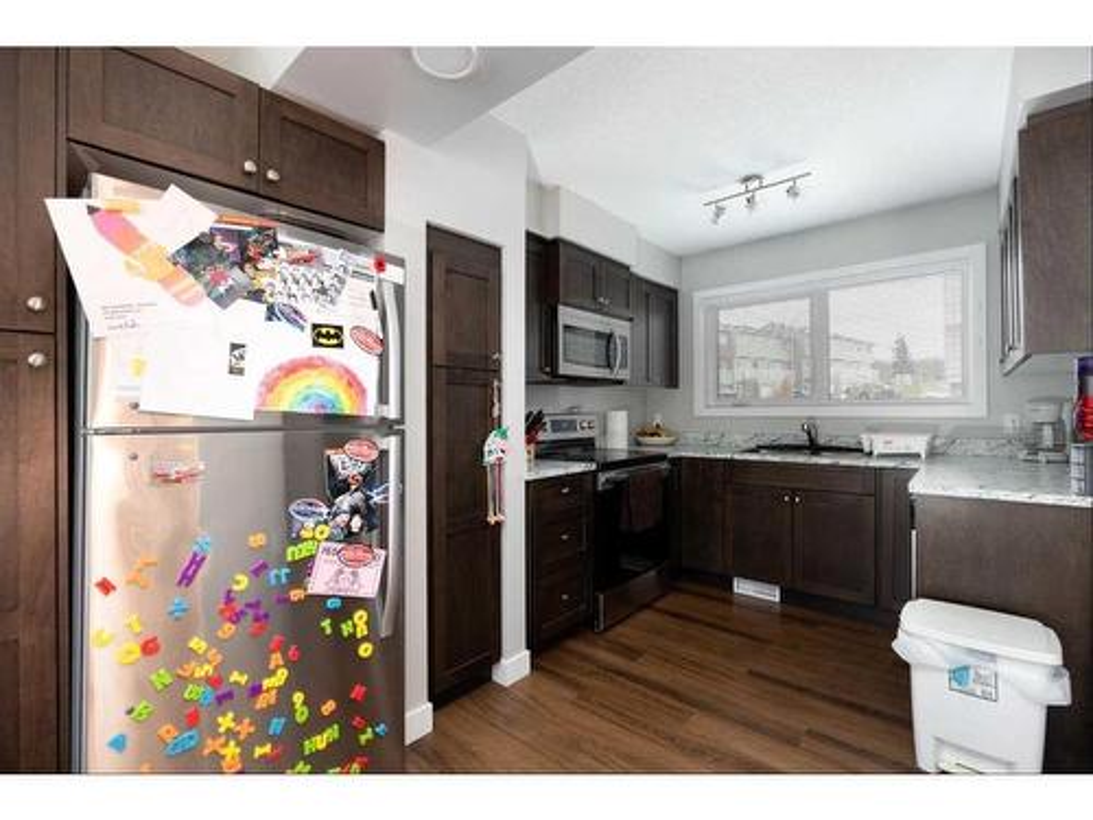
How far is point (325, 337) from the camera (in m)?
1.27
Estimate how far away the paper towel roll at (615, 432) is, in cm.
353.5
